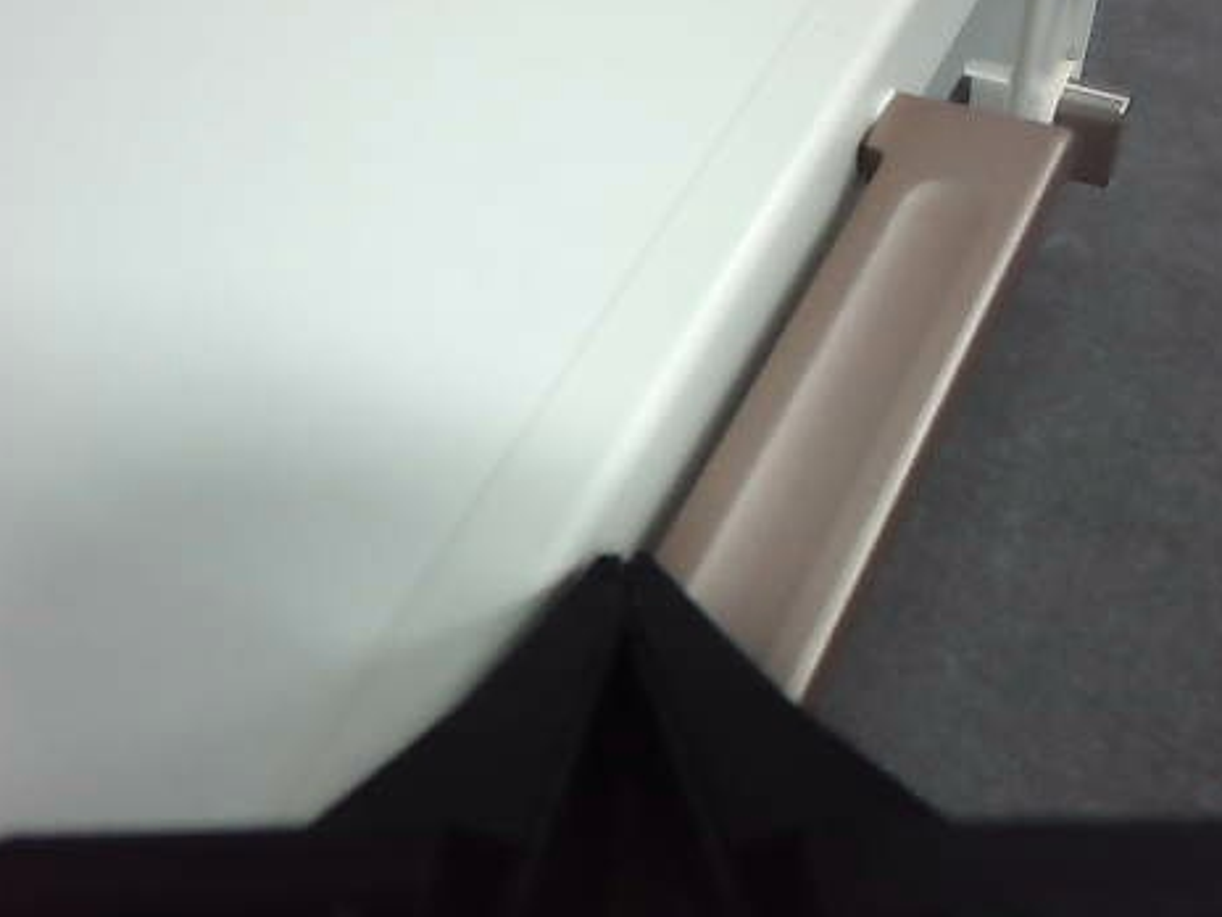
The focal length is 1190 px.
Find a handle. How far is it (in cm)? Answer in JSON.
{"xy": [867, 380], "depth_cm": 15.3}
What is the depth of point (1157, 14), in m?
0.45
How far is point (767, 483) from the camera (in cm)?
14.8
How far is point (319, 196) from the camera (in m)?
0.17
